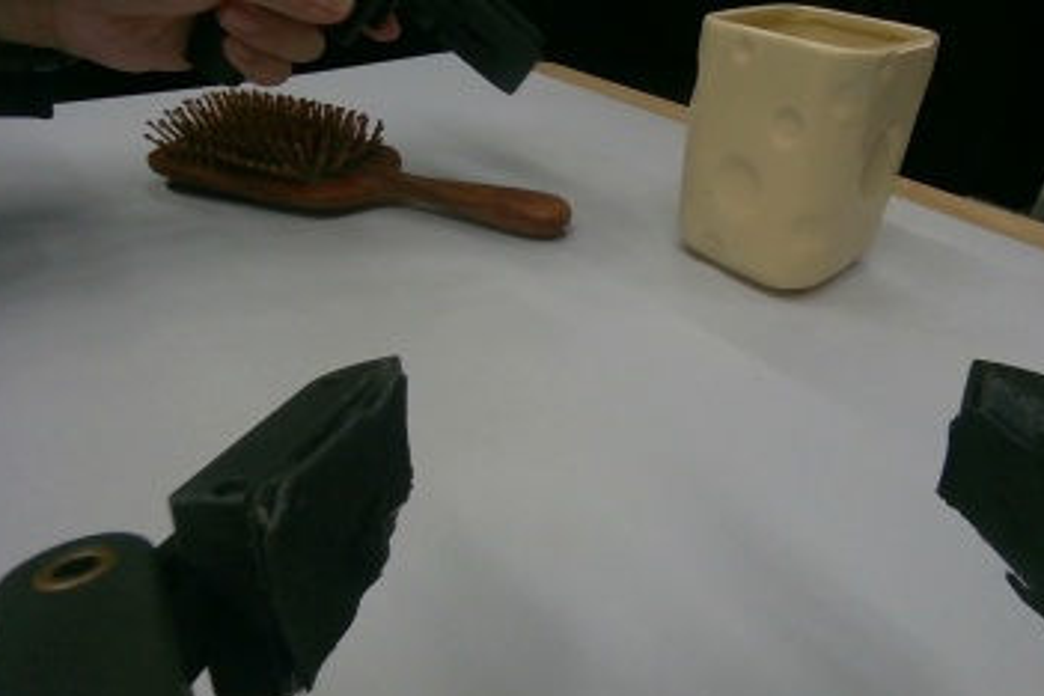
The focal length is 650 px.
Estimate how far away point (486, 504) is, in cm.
19.8
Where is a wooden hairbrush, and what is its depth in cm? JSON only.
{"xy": [272, 150], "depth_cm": 34.0}
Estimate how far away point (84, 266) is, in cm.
29.2
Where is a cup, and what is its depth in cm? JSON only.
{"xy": [810, 78], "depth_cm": 24.7}
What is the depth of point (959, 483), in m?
0.086
